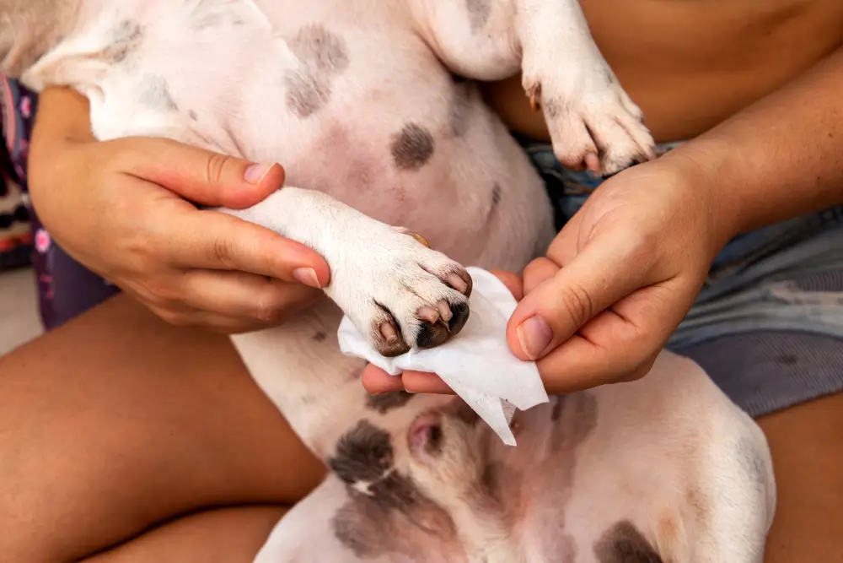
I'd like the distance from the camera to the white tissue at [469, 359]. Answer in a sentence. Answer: The white tissue at [469, 359] has a depth from the camera of 439 mm.
